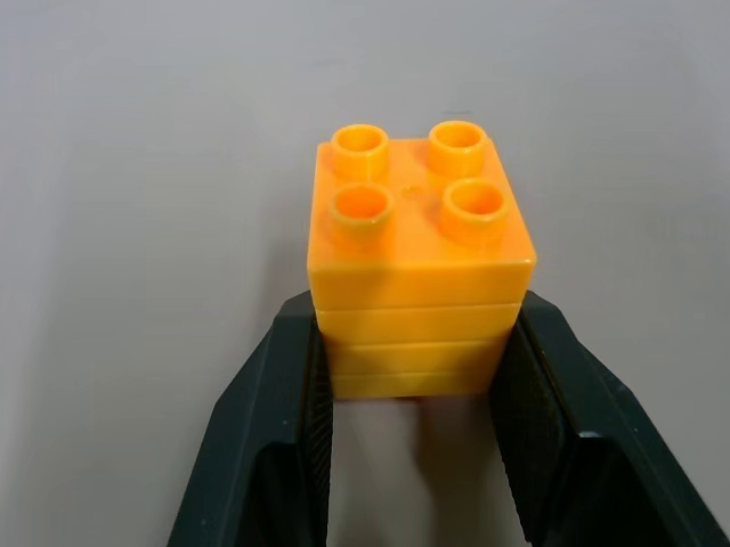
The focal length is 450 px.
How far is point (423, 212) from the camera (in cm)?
7.1
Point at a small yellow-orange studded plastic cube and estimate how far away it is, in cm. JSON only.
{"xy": [419, 258], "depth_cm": 6.5}
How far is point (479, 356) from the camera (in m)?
0.080
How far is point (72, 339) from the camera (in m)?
0.104
